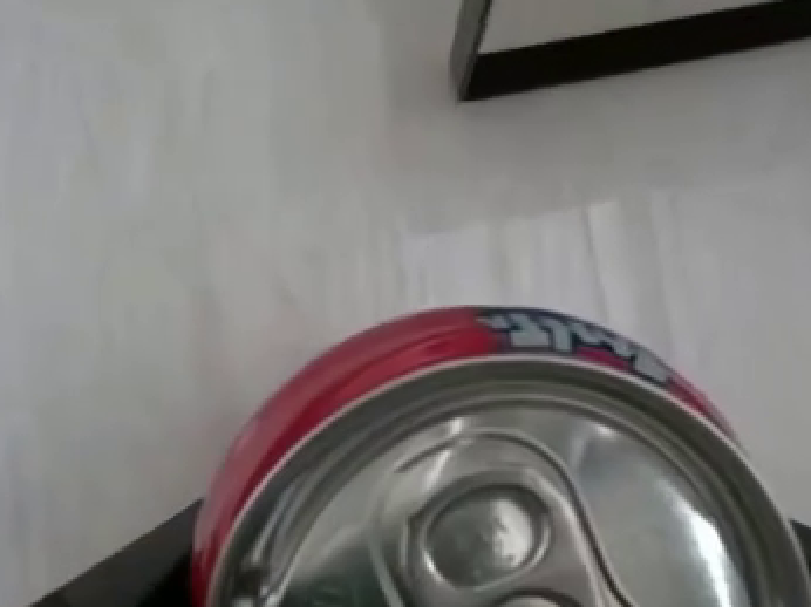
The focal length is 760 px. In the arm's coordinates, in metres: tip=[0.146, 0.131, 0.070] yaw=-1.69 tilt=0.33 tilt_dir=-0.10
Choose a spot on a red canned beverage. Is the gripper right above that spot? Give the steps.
Red canned beverage: pixel (514, 598)
Where the gripper would land: (489, 531)
Error right in the image ≈ 0.000 m
Error up in the image ≈ 0.001 m
Image right, in the arm's axes = (cos(yaw), sin(yaw)) = (cos(-1.69), sin(-1.69)) = (-0.119, -0.993)
Image up, in the arm's axes = (-sin(yaw), cos(yaw)) = (0.993, -0.119)
Move = error right × image right + error up × image up = 0.000 × (-0.119, -0.993) + 0.001 × (0.993, -0.119) = (0.001, 0.000) m
Goal = tip + move = (0.146, 0.131) + (0.001, 0.000) = (0.147, 0.131) m
Length of the move = √(0.001² + 0.000²) = 0.001 m
Lined up (within 0.02 m)? 0.001 < 0.02, so yes
